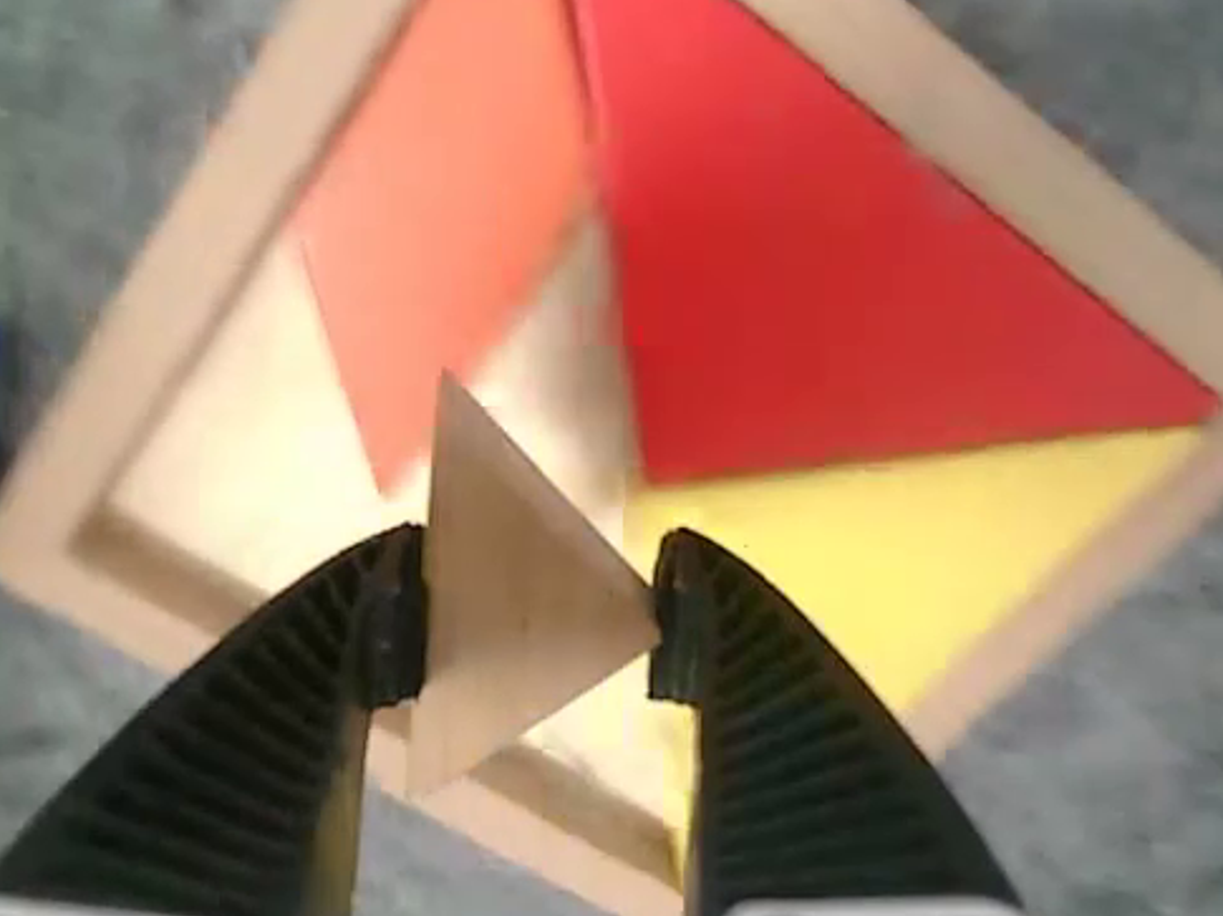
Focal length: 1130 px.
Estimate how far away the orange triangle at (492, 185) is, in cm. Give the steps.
Real size ~ 2.8 cm
Opposite edges: (357, 106), (571, 231)
Apparent size = sqrt((571 - 357)**2 + (231 - 106)**2) = 248 px
Depth = focal length * real size / apparent size = 1130 * 2.8 / 248 = 12.8 cm
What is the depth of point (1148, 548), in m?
0.146
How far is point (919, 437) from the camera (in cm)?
14.1
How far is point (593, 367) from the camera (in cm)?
14.4
